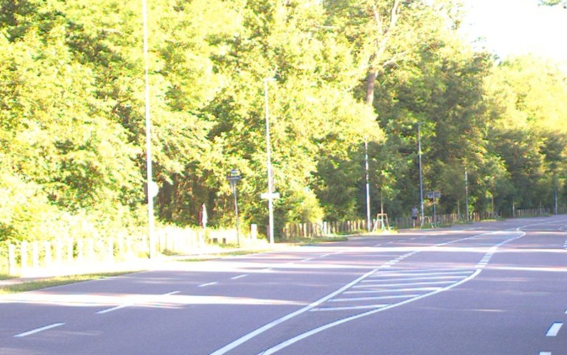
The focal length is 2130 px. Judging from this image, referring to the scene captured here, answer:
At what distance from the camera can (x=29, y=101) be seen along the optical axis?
68737mm

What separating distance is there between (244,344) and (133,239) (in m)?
51.2

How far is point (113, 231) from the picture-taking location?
7284cm

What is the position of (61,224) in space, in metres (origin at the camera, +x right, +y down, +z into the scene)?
(-7.09, 1.51, 68.41)

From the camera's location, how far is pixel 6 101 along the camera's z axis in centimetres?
6221

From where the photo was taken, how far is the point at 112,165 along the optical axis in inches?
3062

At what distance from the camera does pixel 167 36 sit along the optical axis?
7941 cm

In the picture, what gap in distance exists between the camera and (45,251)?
6215 centimetres

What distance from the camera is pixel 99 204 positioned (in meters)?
79.2

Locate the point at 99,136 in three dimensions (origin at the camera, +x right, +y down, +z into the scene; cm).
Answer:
(-668, -147, 7746)

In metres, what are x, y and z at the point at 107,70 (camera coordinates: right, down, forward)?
(-6.36, -3.82, 77.49)

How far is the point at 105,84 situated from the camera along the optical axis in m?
77.5

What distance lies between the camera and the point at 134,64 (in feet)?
264
